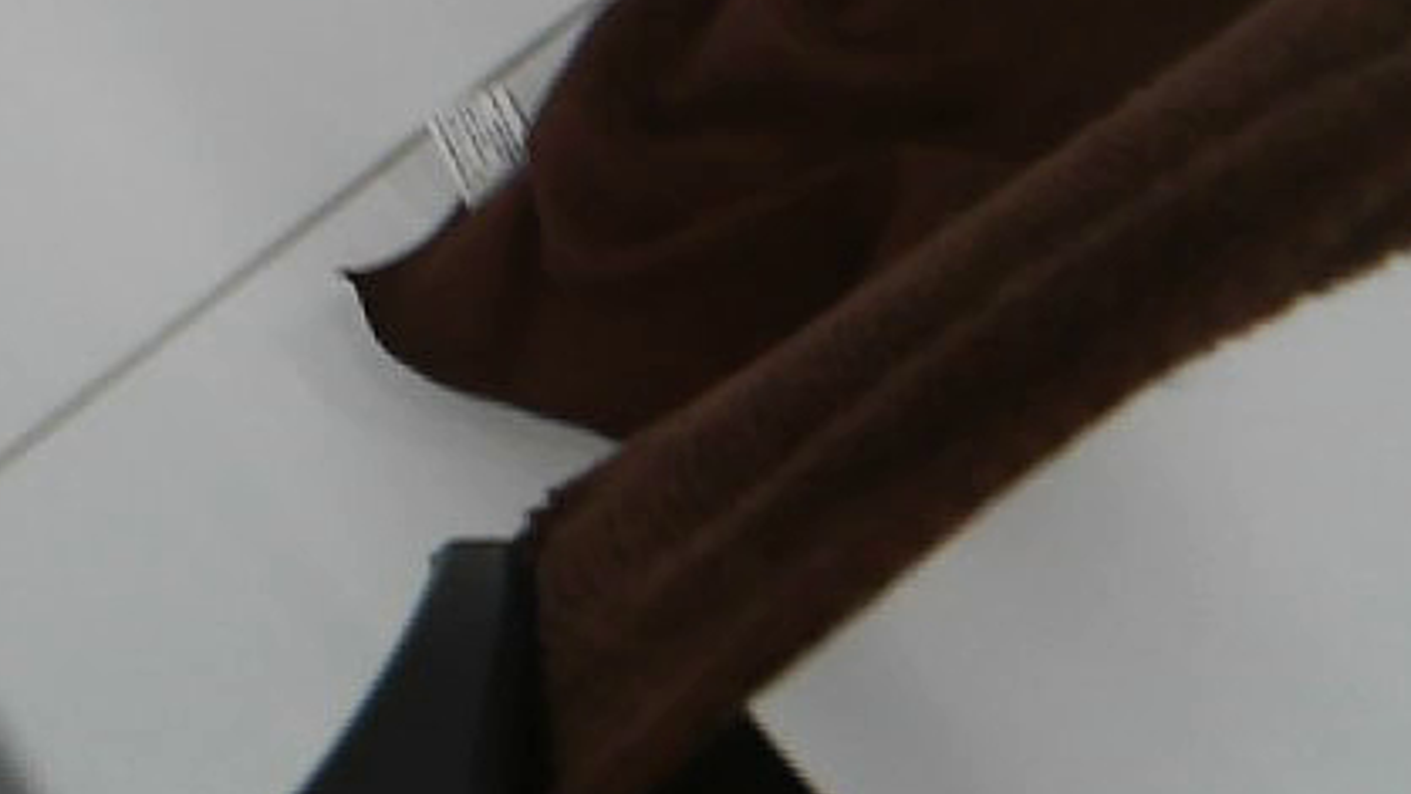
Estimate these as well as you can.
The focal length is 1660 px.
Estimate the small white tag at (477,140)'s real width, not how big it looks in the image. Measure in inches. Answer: 1.1
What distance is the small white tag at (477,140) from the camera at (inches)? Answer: 19.9
